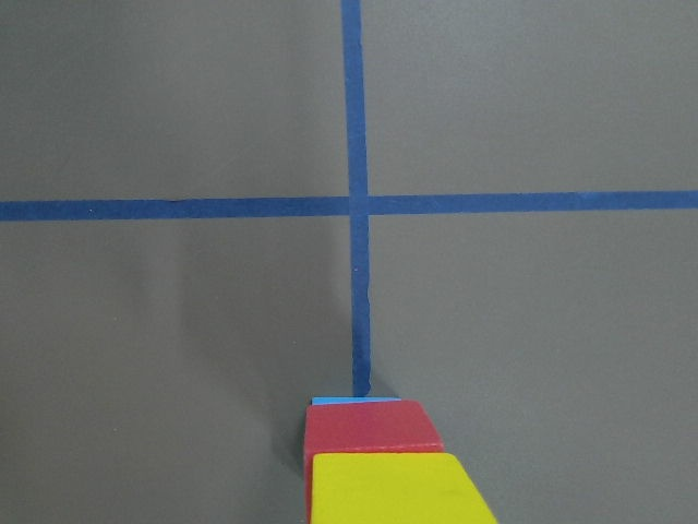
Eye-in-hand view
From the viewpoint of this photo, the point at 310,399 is 273 millimetres away.
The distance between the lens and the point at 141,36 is 255 millimetres.
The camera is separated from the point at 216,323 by 267 millimetres.
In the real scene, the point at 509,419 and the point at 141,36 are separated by 281 millimetres, point to point.
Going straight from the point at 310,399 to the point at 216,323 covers 64 millimetres.
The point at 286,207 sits 266 millimetres from the camera.
